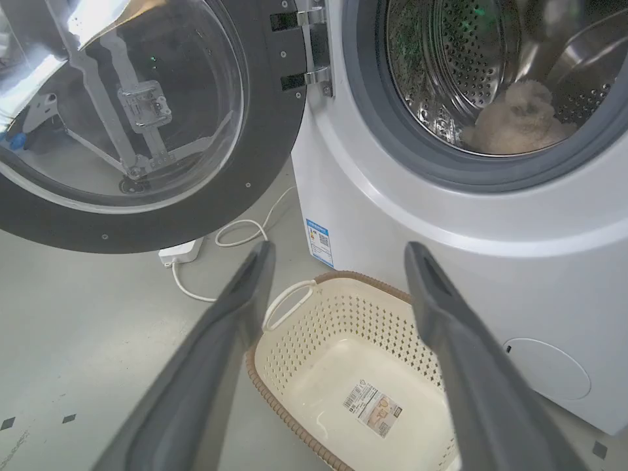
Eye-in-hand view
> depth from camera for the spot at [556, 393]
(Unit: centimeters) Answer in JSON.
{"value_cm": 42.9}
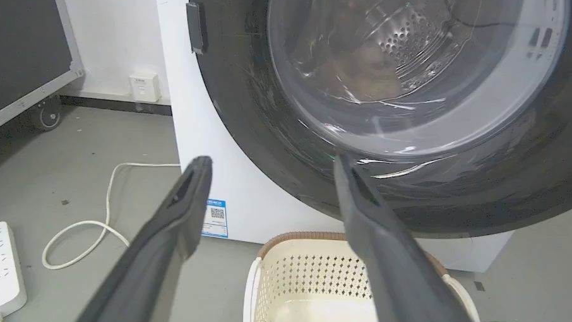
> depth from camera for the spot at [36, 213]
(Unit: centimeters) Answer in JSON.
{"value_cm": 73.9}
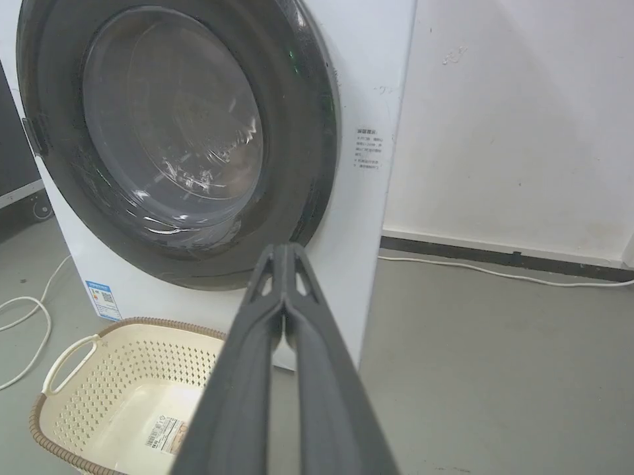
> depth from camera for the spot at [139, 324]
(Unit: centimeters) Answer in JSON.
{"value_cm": 55.2}
